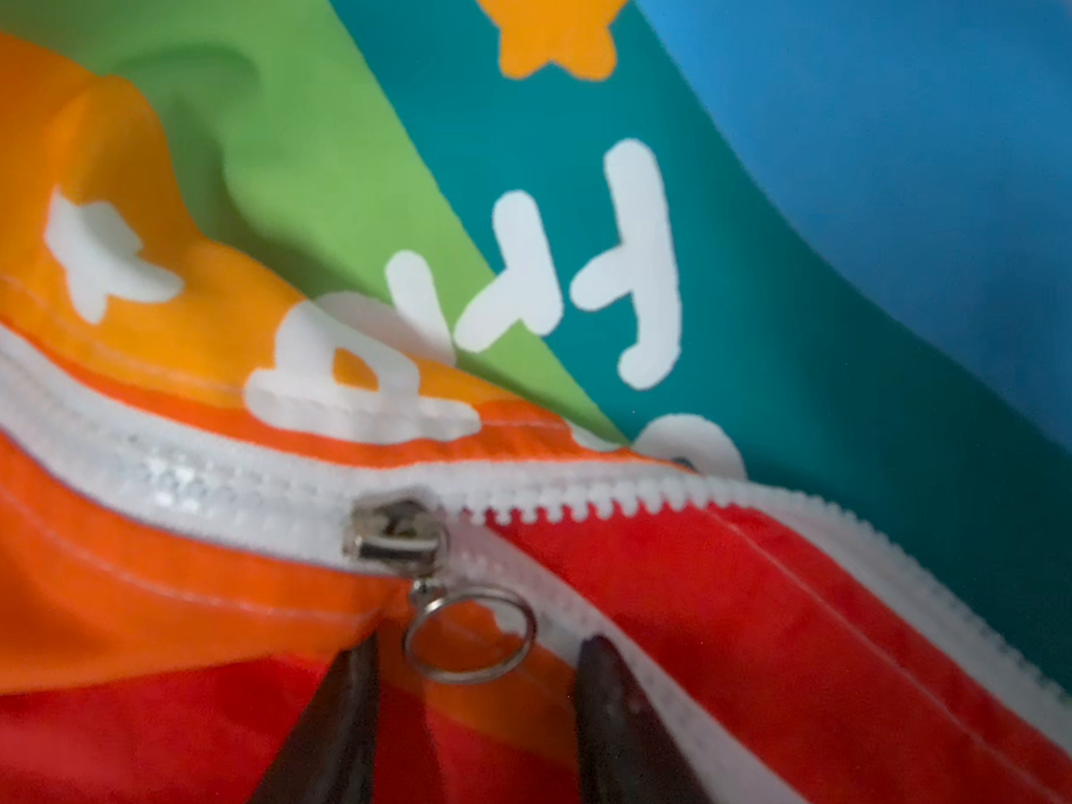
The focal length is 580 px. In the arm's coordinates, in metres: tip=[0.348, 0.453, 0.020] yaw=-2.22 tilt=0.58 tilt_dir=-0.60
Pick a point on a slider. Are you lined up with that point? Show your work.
Slider: pixel (397, 529)
Going straight down, the gripper lands at: (462, 663)
Gap right in the image ≈ -0.009 m
Gap up in the image ≈ 0.022 m
Image right, in the arm's axes = (cos(yaw), sin(yaw)) = (cos(-2.22), sin(-2.22)) = (-0.605, -0.797)
Image up, in the arm's axes = (-sin(yaw), cos(yaw)) = (0.797, -0.605)
Move = gap right * image right + gap up * image up = -0.009 * (-0.605, -0.797) + 0.022 * (0.797, -0.605) = (0.023, -0.006) m
New position = tip + move = (0.348, 0.453) + (0.023, -0.006) = (0.371, 0.447) m
Distance to move = sqrt(0.023^2 + (-0.006)^2) = 0.024 m
Lined up (within 0.02 m)? 0.024 >= 0.02, so no
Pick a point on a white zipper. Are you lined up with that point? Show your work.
White zipper: pixel (198, 490)
Going straight down, the gripper lands at: (462, 663)
Gap right in the image ≈ -0.037 m
Gap up in the image ≈ 0.027 m
Image right, in the arm's axes = (cos(yaw), sin(yaw)) = (cos(-2.22), sin(-2.22)) = (-0.605, -0.797)
Image up, in the arm's axes = (-sin(yaw), cos(yaw)) = (0.797, -0.605)
Move = gap right * image right + gap up * image up = -0.037 * (-0.605, -0.797) + 0.027 * (0.797, -0.605) = (0.044, 0.013) m
New position = tip + move = (0.348, 0.453) + (0.044, 0.013) = (0.392, 0.466) m
Distance to move = sqrt(0.044^2 + 0.013^2) = 0.046 m
Lined up (within 0.02 m)? 0.046 >= 0.02, so no
